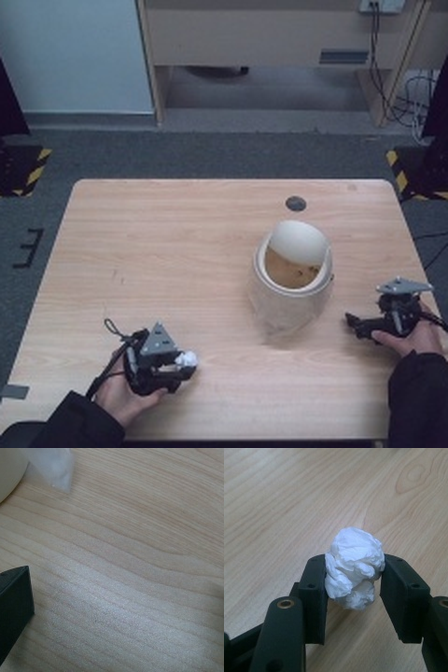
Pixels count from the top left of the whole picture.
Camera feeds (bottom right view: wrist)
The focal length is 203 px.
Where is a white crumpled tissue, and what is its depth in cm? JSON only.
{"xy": [354, 568], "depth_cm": 9.0}
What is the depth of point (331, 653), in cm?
11.6
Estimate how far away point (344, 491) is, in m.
0.163
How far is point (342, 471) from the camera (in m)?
0.173
